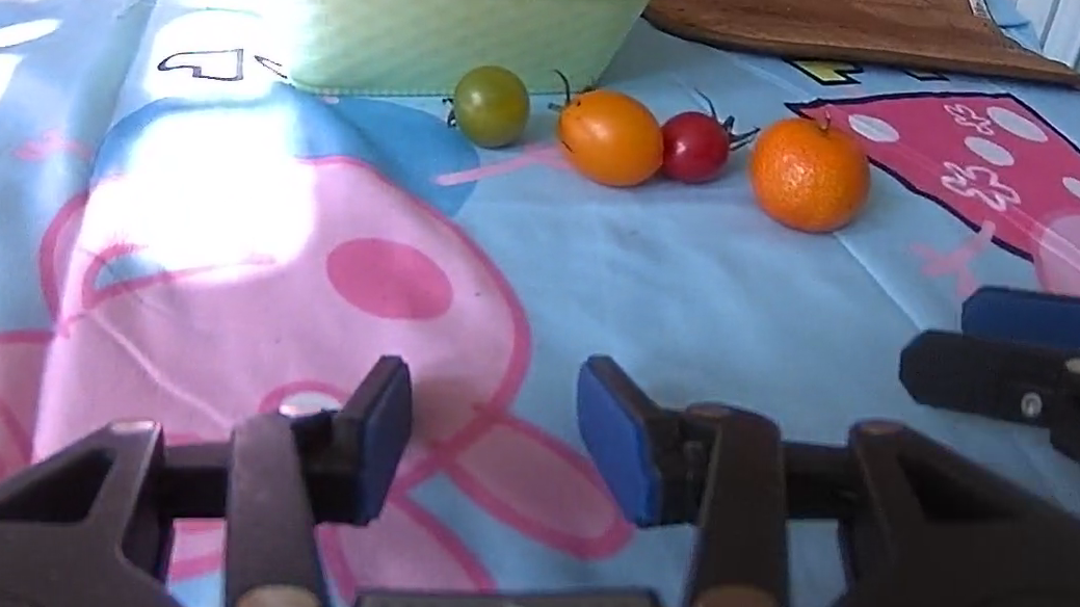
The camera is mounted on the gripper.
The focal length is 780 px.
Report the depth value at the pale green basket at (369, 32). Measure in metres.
Maybe 0.275 m.
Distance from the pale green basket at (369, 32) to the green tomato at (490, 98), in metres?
About 0.054 m, straight-line.
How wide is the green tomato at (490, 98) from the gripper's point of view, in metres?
Best guess: 0.026 m.
